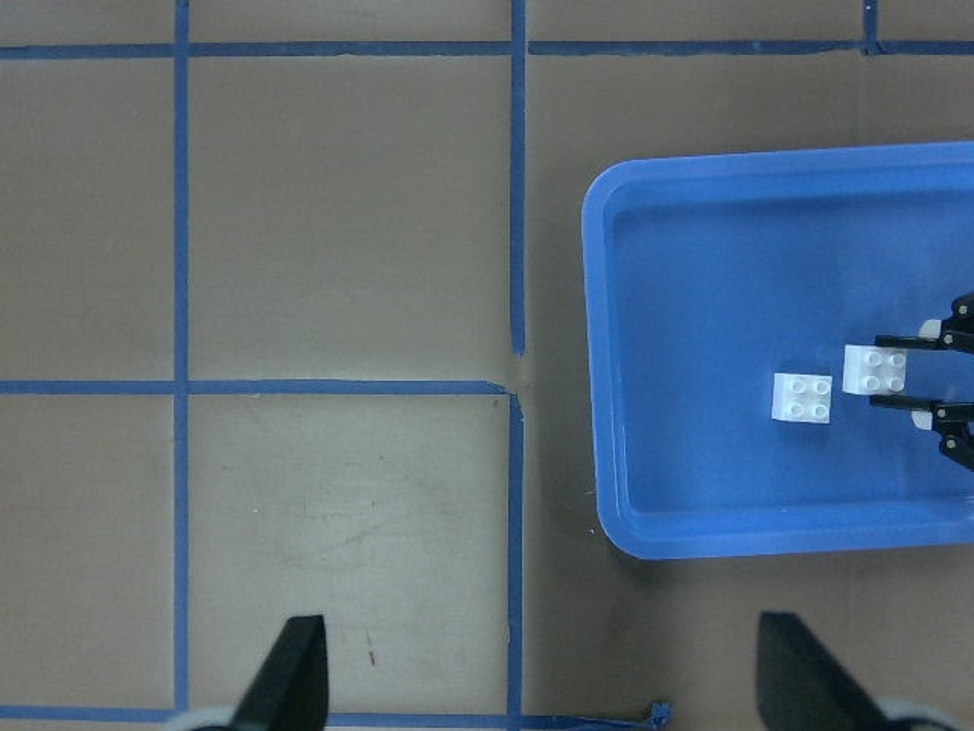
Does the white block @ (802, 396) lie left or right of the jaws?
The white block @ (802, 396)? right.
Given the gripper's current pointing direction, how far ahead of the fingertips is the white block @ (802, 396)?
That'd be 321 mm.
